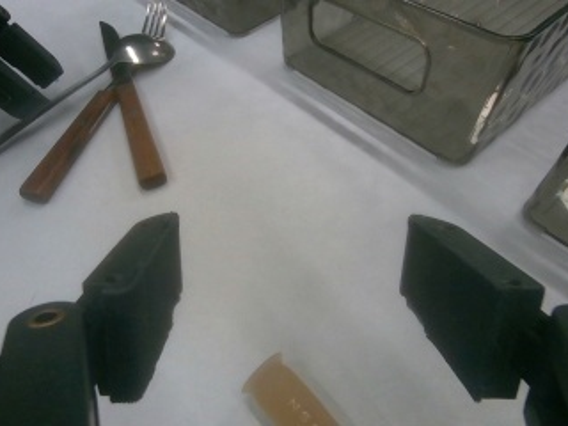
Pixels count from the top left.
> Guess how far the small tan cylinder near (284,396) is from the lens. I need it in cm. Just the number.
14.1
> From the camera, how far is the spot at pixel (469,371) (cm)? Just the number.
7.7
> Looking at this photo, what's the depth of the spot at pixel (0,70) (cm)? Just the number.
21.6
